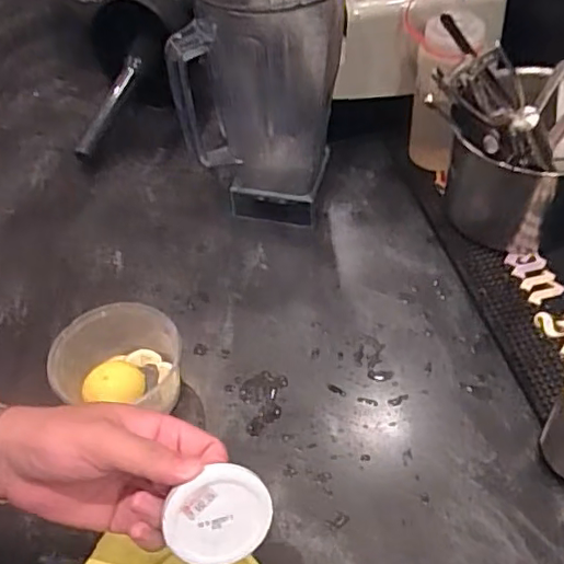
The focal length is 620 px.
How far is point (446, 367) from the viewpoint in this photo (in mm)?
607

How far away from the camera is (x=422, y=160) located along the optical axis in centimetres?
82.0

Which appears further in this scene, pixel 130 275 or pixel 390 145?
pixel 390 145

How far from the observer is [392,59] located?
768 mm

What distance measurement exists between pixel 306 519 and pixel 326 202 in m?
0.390

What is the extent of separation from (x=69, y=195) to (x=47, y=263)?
111 millimetres

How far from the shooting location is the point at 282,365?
24.10 inches

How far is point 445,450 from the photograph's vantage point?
0.544m

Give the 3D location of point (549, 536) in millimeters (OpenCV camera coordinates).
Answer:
(221, 211, 489)

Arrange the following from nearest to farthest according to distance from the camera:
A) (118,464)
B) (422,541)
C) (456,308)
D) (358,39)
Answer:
(118,464) → (422,541) → (456,308) → (358,39)

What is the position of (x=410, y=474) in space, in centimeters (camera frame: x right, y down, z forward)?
(11.3, 17.1, 53.1)

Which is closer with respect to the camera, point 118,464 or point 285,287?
point 118,464

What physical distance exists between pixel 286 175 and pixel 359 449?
0.315 m

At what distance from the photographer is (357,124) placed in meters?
0.807

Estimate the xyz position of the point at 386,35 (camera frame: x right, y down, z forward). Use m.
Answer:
(0.119, -0.276, 0.743)

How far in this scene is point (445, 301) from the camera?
2.149ft

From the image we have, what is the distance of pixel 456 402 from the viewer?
57.7 cm

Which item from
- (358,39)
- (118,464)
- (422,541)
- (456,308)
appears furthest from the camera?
(358,39)

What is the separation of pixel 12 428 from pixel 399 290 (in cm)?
42.4

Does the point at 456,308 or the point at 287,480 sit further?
the point at 456,308

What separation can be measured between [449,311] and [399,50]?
32.1cm

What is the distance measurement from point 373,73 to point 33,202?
44.4cm

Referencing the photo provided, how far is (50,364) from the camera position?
1.871 ft
